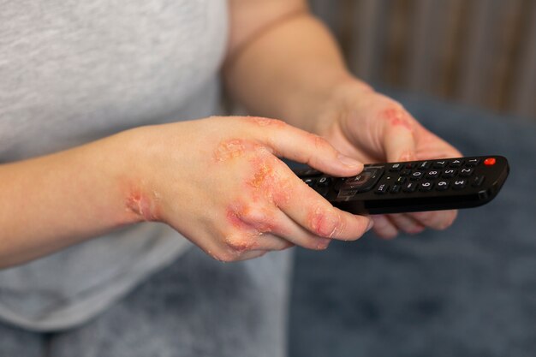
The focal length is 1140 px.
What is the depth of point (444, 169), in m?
0.709
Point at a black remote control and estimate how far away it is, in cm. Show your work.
Pixel: (413, 185)
Endpoints: (311, 187), (506, 176)
Size in the image = sqrt((506 - 311)^2 + (187 - 176)^2) = 195 px
Physical size: about 12.0 cm
Distance = focal length * physical size / size in the image = 1140 * 12.0 / 195 = 70.2 cm
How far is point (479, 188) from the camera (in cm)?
67.5
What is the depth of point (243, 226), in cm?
69.5
